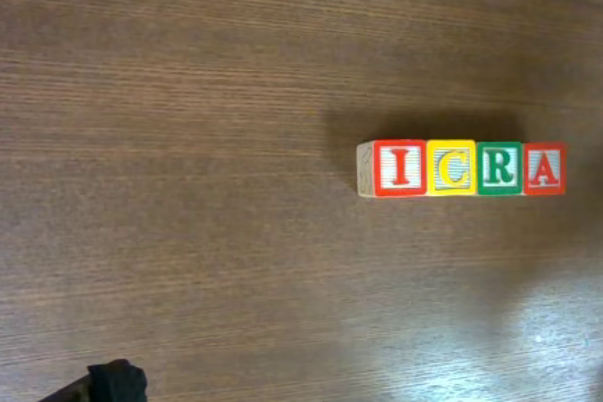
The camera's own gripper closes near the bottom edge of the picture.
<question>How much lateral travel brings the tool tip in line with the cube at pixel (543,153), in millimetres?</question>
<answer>104 millimetres right</answer>
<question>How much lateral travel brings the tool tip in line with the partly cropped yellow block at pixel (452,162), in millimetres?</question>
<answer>46 millimetres right</answer>
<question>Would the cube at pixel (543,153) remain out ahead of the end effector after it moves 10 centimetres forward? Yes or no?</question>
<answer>yes</answer>
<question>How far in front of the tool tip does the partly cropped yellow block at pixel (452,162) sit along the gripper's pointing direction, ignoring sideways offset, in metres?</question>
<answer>0.166 metres</answer>
